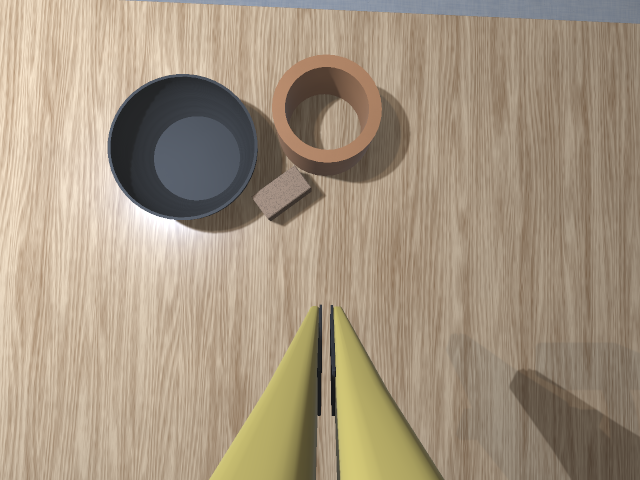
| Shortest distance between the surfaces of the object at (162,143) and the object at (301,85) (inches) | 0.7 |
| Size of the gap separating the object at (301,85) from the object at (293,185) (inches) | 0.2 |
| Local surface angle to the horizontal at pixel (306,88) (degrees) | 90 |
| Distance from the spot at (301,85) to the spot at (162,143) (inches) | 6.1 |
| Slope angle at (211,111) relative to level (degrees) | 45 |
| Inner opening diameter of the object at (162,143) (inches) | 5.2 |
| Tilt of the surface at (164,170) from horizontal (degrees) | 0 |
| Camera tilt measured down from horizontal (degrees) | 87 |
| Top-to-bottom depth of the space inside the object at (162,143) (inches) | 1.4 |
